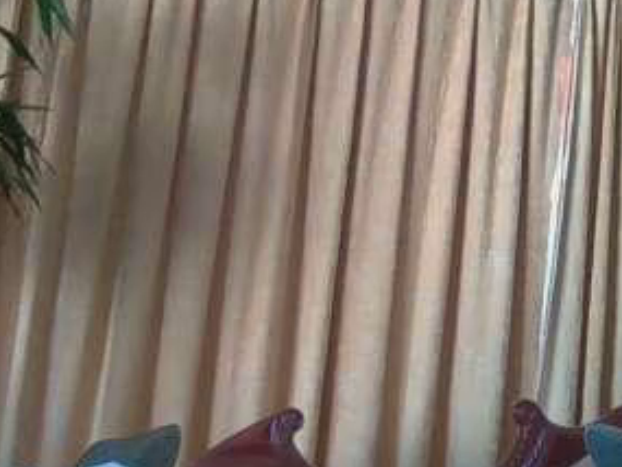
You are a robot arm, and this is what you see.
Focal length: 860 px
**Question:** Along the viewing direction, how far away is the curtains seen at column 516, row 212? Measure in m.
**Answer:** 2.58

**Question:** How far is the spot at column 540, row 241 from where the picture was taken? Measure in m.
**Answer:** 2.58

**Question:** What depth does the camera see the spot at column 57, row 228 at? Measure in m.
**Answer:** 2.63

